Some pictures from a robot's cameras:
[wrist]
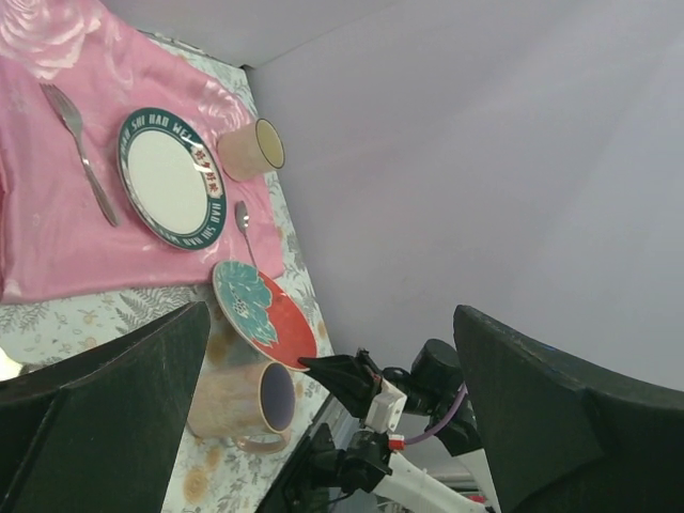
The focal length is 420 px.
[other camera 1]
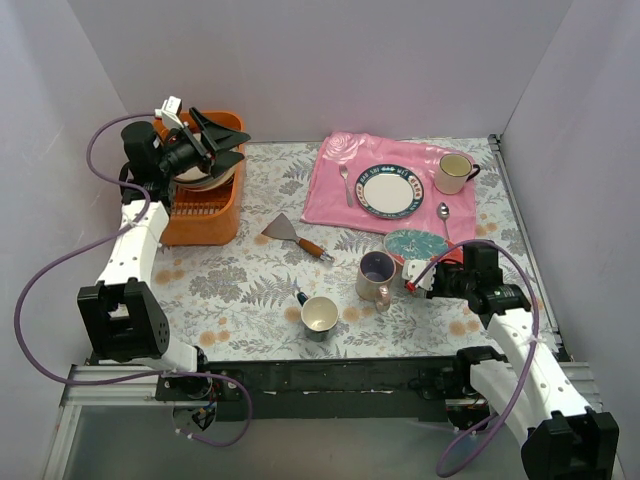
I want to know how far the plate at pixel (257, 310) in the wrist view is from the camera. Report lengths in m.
0.667
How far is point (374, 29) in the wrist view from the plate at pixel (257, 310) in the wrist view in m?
0.599
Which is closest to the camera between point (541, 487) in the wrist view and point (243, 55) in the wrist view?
point (541, 487) in the wrist view
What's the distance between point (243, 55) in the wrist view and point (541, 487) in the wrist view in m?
0.914
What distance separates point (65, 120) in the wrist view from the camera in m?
0.448
